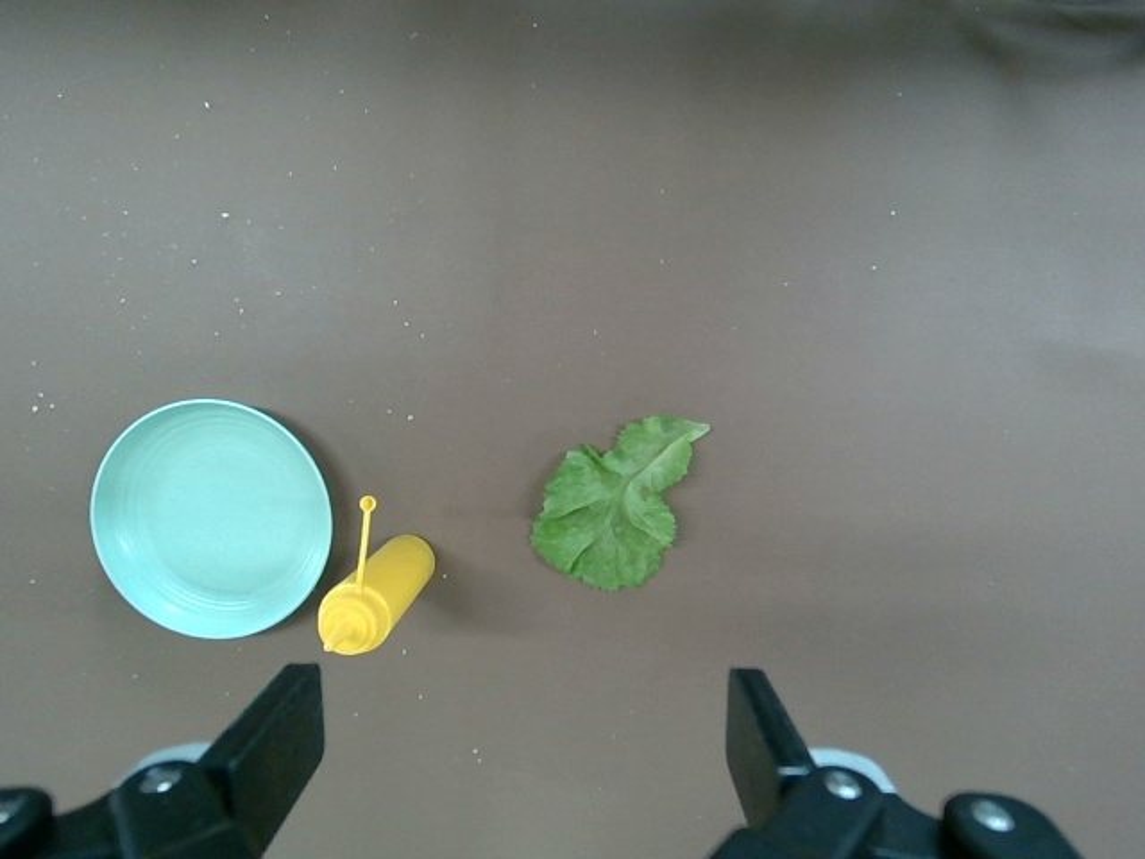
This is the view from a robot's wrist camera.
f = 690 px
If this photo were cropped to just its left half, would most of the mint-green plate at (212,519) survive the crop? yes
Suppose a robot must pull the mint-green plate at (212,519), not push it, so it ends up further off-centre in the image. Which side of the mint-green plate at (212,519) should the gripper hold, left or right? left
